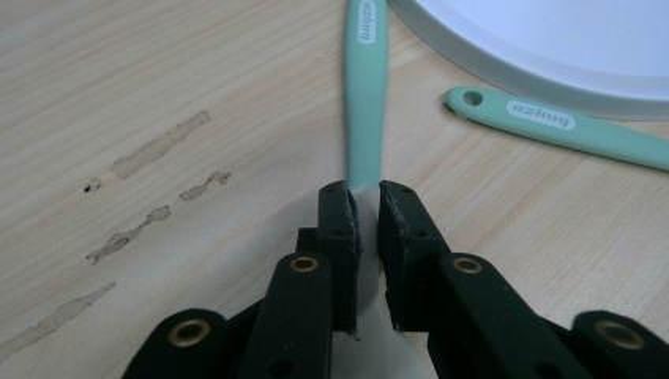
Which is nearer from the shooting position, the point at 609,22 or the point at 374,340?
the point at 374,340

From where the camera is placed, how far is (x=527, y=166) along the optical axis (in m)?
0.124

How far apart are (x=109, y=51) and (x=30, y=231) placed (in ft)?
0.256

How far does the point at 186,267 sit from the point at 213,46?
9.2 centimetres

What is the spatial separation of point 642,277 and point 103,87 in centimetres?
20.6

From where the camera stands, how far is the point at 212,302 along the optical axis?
0.107 m

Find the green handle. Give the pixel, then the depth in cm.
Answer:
(366,95), 13.1 cm

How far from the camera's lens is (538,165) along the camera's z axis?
12.5cm

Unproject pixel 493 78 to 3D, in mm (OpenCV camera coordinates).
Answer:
(62, -44, 134)

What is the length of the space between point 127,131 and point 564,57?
0.170 m

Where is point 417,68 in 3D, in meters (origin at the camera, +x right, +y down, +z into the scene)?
(0.034, -0.050, 0.140)

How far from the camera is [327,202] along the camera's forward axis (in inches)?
3.52

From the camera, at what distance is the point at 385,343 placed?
0.280ft

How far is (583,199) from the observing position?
0.393ft

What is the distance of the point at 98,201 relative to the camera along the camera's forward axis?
11.9 centimetres

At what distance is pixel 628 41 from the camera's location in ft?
0.443

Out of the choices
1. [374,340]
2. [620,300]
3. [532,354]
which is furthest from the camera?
[620,300]

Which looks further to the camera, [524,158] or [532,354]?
[524,158]
